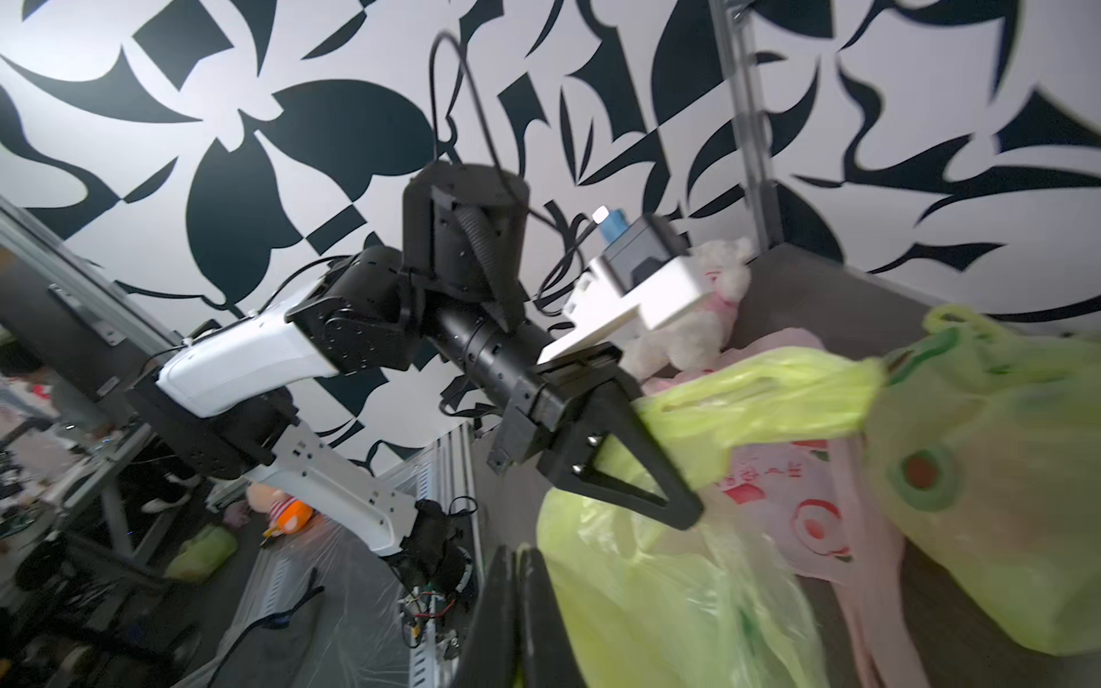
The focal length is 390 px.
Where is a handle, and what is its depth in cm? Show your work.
Location: (775, 398)
Endpoints: (662, 446), (878, 366)
Size in pixels = √((878 - 662)² + (446 - 366)²) = 230 px
Real size ≈ 9.2 cm
Distance from the camera = focal length × real size / size in pixels = 390 × 9.2 / 230 = 15.6 cm
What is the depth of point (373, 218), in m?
0.626
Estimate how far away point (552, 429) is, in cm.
19.6
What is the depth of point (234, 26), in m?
0.488
